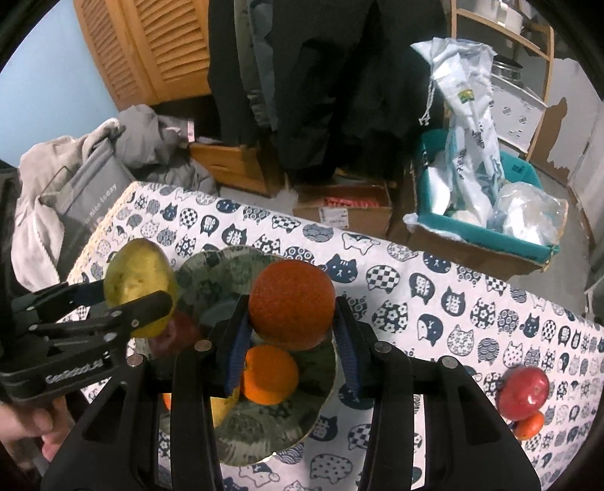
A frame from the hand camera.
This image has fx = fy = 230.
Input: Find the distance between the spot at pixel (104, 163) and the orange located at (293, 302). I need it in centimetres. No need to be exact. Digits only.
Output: 57
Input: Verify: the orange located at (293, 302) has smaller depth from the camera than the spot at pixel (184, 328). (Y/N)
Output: Y
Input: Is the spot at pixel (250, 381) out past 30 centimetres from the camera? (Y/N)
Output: N
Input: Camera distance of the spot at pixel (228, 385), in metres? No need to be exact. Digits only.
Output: 0.06
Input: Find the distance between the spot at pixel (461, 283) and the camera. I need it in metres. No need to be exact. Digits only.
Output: 0.23
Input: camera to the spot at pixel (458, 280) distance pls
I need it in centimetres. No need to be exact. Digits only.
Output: 23
